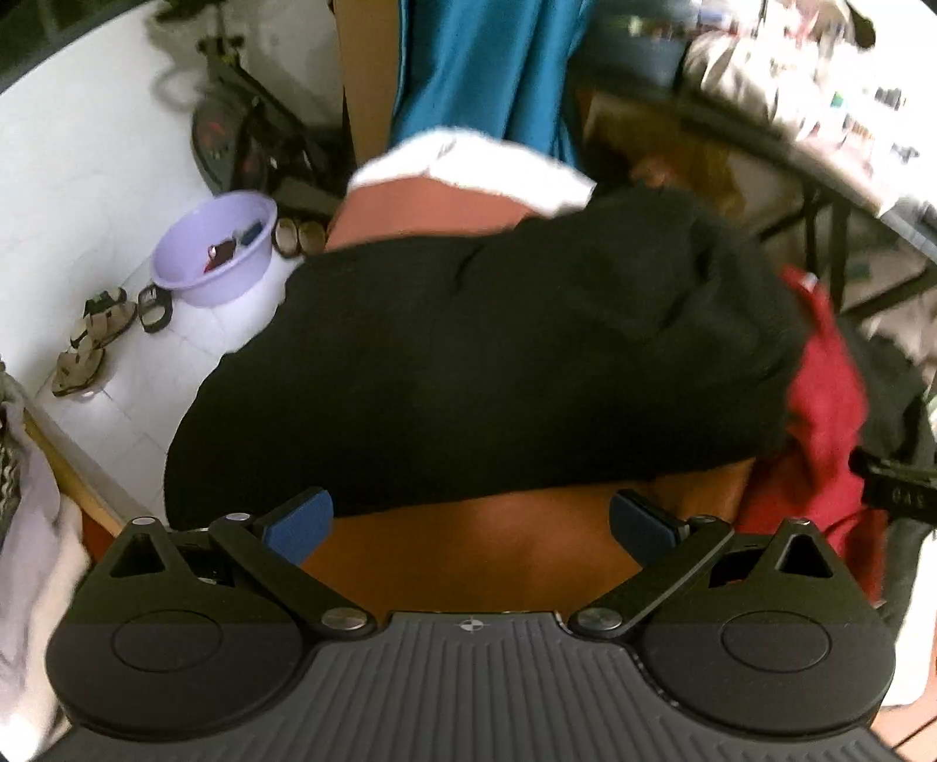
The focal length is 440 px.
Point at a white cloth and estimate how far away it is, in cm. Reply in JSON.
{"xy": [469, 160], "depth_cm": 45.1}
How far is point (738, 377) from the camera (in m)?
0.289
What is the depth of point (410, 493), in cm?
30.8
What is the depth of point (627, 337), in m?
0.292
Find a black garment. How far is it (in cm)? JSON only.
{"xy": [626, 337], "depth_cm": 29.2}
